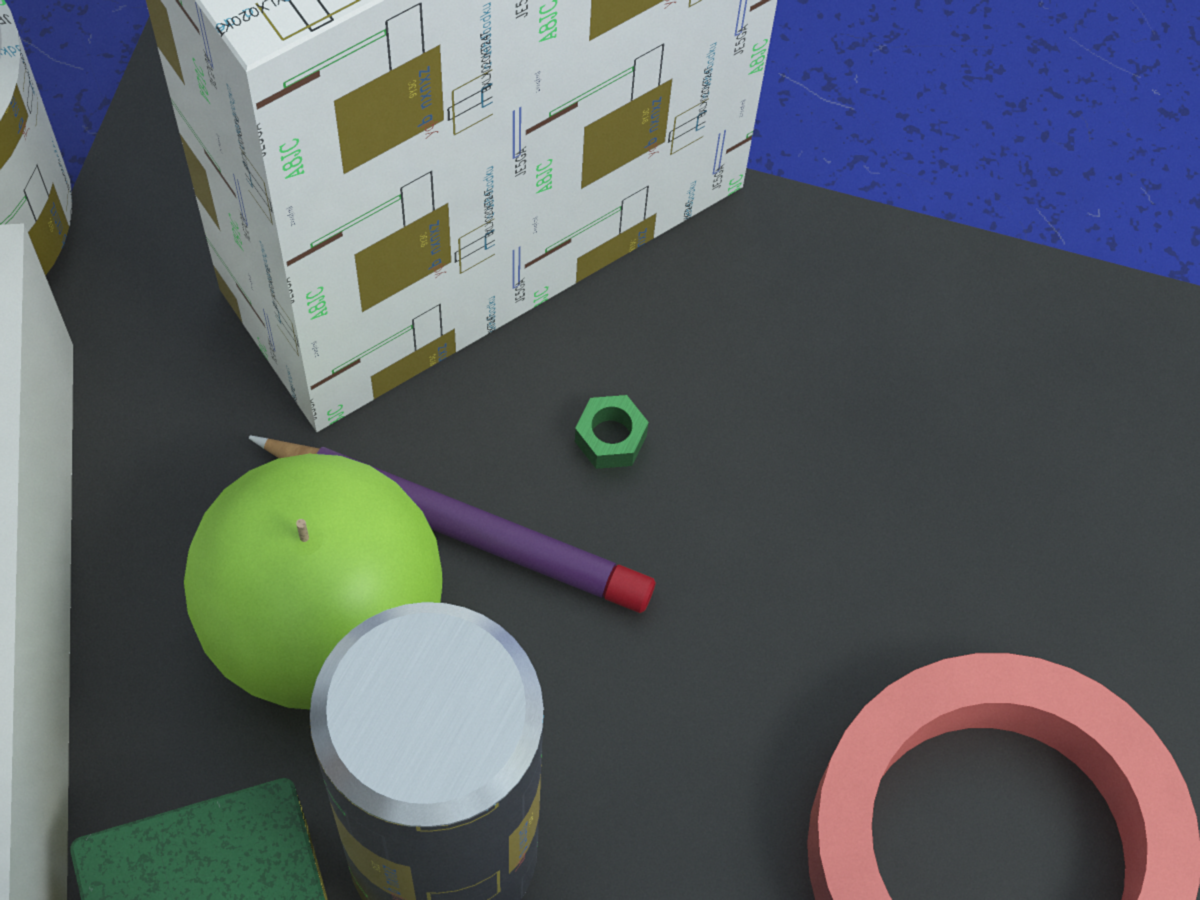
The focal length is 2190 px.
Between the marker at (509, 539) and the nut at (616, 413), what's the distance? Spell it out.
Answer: Five centimetres.
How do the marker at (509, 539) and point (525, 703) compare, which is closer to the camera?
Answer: Point (525, 703).
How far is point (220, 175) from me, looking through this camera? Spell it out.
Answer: Fifty-eight centimetres.
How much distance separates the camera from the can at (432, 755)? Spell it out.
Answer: Forty-nine centimetres.
